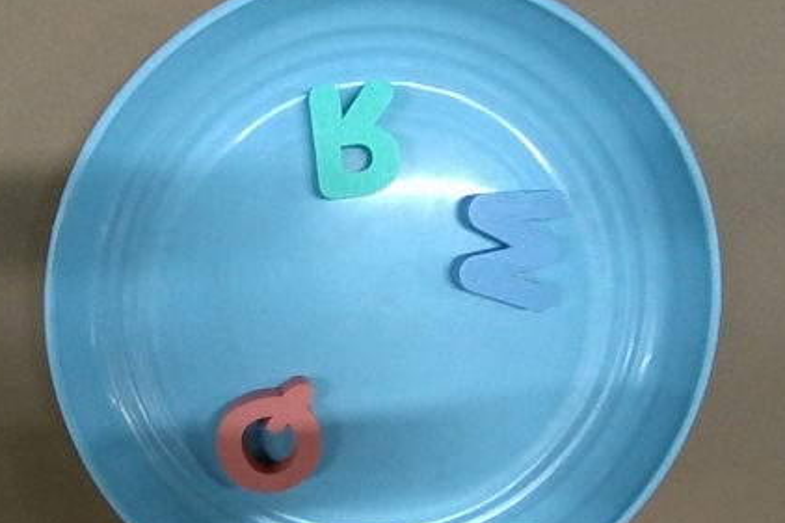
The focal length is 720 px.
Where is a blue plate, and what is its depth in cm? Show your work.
Pixel: (209, 278)
Edge pixels: (79, 446), (685, 143)
Apparent size = √((685 − 79)² + (446 − 143)²) = 678 px
True size ≈ 19.5 cm
Distance = focal length × true size / apparent size = 720 × 19.5 / 678 = 20.7 cm
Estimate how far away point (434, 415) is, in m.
0.231
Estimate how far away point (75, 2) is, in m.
0.209
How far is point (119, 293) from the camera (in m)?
0.211
